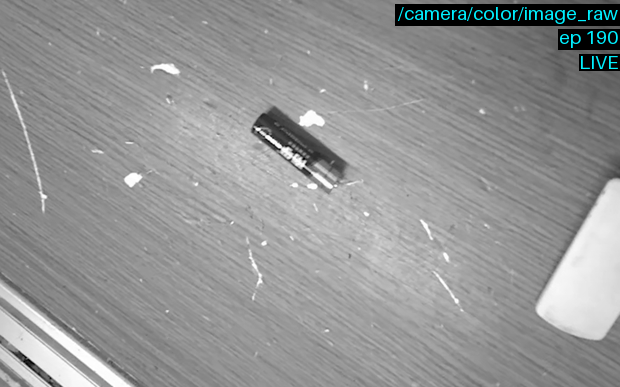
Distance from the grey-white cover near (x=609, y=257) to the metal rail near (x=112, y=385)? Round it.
11 inches
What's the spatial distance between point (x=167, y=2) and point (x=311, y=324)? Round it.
6 inches
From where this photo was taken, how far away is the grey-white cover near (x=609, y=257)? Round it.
7 inches
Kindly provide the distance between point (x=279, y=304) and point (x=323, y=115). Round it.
4 inches
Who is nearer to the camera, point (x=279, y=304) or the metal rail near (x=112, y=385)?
point (x=279, y=304)
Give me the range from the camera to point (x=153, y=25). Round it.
8 inches
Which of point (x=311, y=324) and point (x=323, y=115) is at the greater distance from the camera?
point (x=311, y=324)
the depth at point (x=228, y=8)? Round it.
8 inches
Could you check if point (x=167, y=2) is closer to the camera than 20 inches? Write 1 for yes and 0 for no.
1
